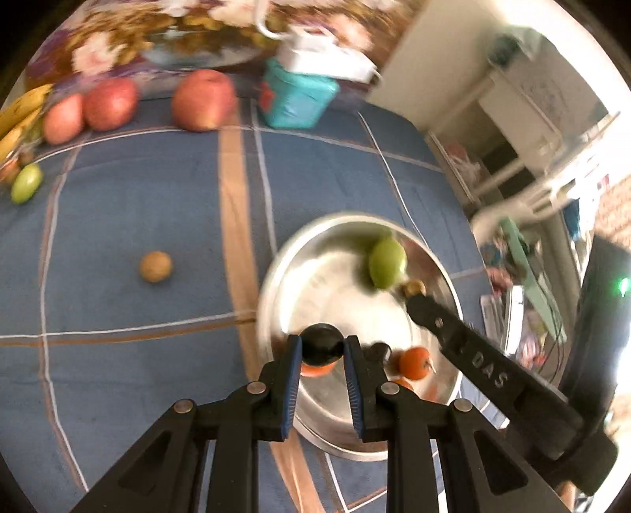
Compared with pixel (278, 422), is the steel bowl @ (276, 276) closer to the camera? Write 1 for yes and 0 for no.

0

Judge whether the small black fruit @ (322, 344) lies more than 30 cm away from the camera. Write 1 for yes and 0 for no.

0

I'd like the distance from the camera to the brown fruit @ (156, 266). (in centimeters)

14.9

